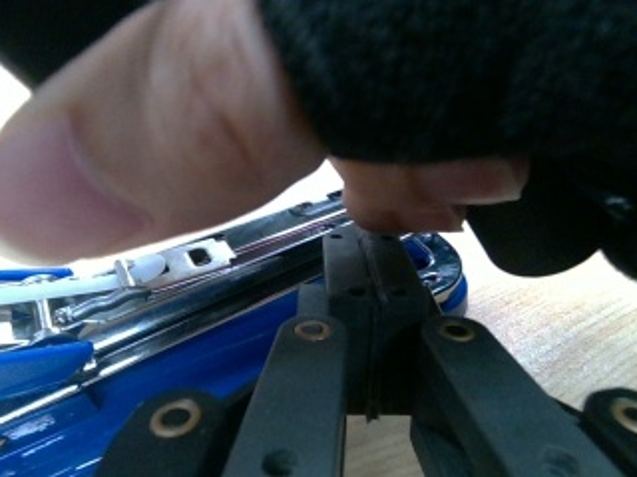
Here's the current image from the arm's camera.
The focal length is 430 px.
From the viewpoint of this shot, is pixel (36, 438) under 0.04 metres away? -> no
Kindly provide the distance between pixel (36, 438) and pixel (80, 118). (in m) Round it. -> 0.08 metres
Could you estimate how far pixel (92, 432) is from the camera? (in m) Round it. -> 0.09 metres
Less than 0.017 metres from the camera: is that where pixel (80, 118) is? -> no
Distance of pixel (367, 434) relative to pixel (32, 299)? (in m) Round it. -> 0.08 metres
